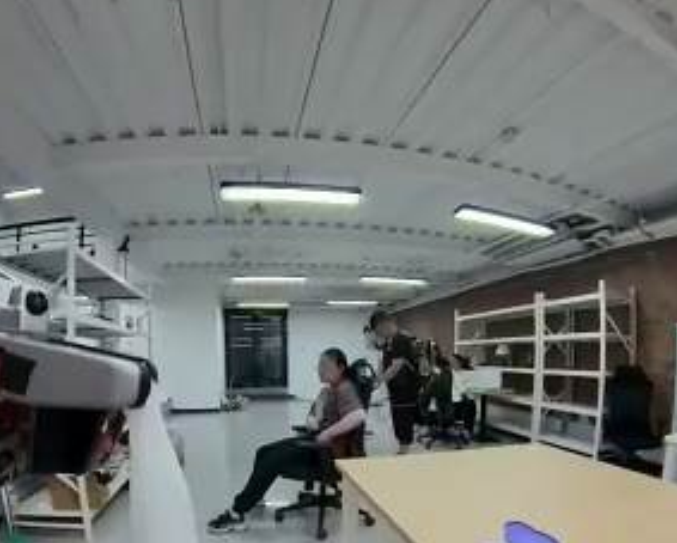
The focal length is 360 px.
Input: What is the distance between the camera and pixel x=204, y=371?
Output: Looking through the camera, pixel x=204, y=371 is about 4.90 m away.
Input: What is the distance between the camera and pixel x=496, y=106?
Output: Looking through the camera, pixel x=496, y=106 is about 2.64 m away.
Input: What is the distance between the camera and pixel x=63, y=482?
Output: Looking through the camera, pixel x=63, y=482 is about 1.56 m away.
Input: What is the distance between the camera and pixel x=39, y=527?
Output: Looking through the camera, pixel x=39, y=527 is about 1.48 m away.
